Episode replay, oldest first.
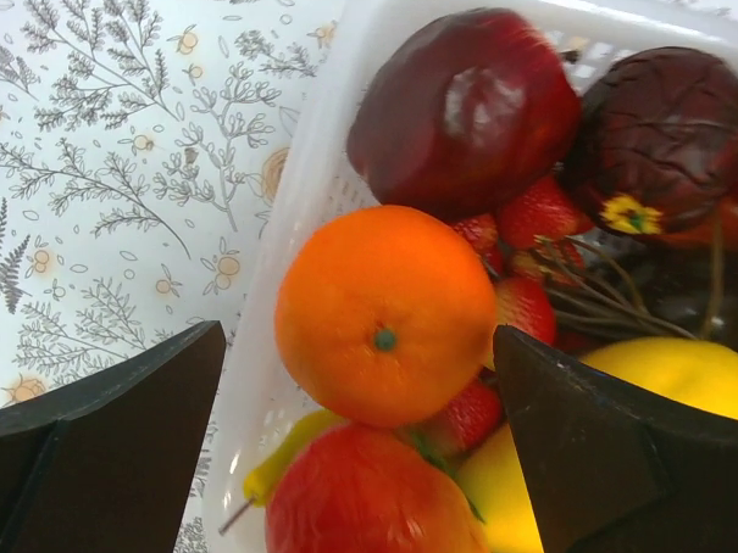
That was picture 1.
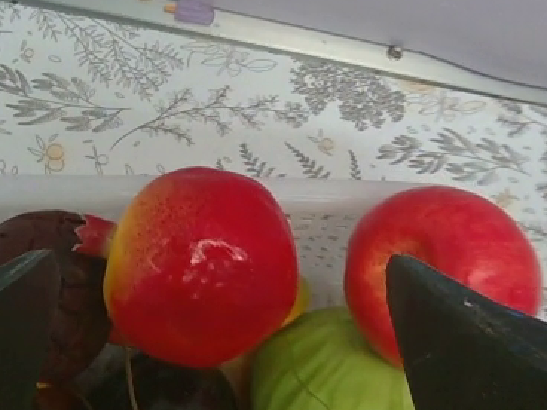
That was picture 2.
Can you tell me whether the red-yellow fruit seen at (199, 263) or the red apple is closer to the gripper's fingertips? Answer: The red-yellow fruit
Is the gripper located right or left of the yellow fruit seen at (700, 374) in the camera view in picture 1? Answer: Left
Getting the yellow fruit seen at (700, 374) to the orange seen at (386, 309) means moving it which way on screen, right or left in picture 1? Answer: Left
